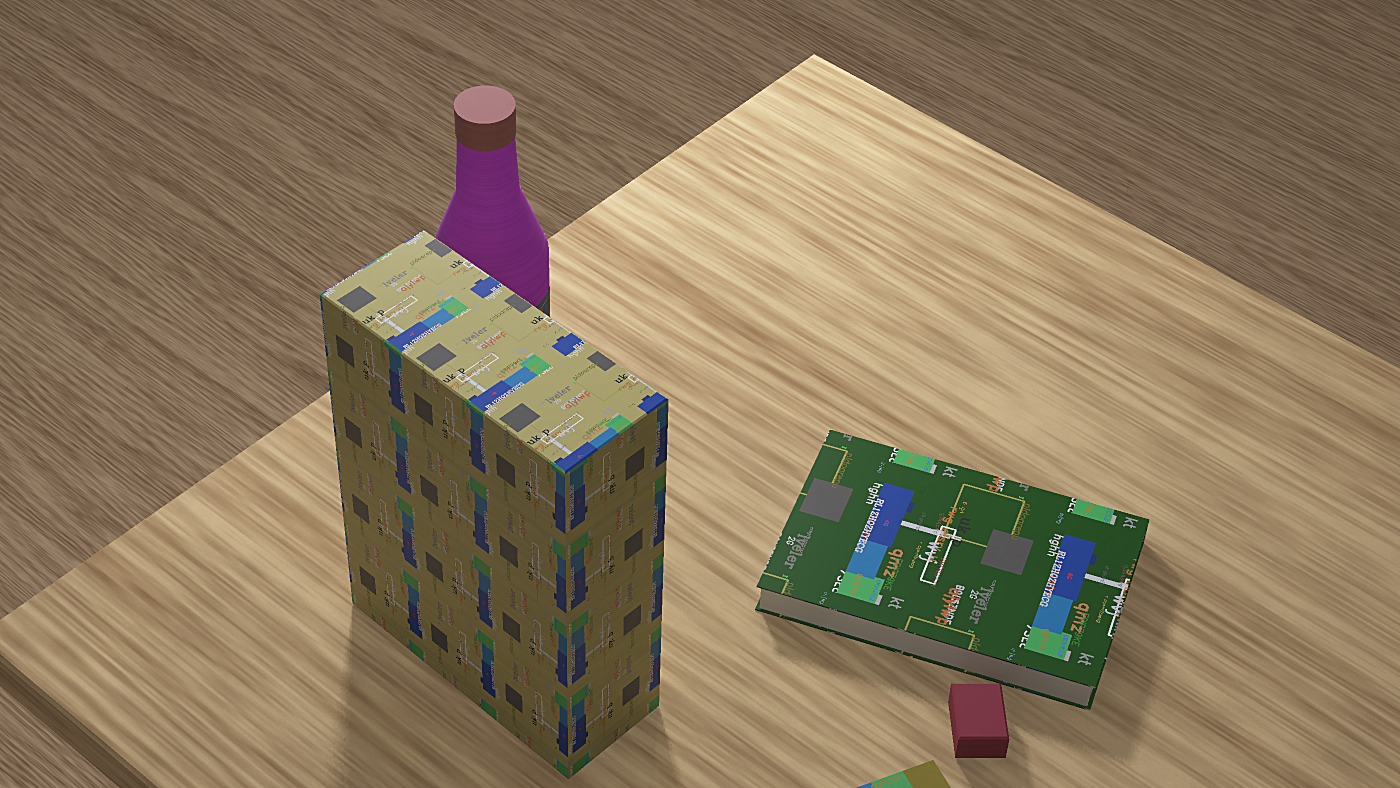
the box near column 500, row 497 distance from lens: 3.5 feet.
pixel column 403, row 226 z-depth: 8.7 feet.
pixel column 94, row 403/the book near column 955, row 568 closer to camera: The book near column 955, row 568.
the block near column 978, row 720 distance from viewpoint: 3.9 feet.
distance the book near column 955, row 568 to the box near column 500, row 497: 0.9 feet.
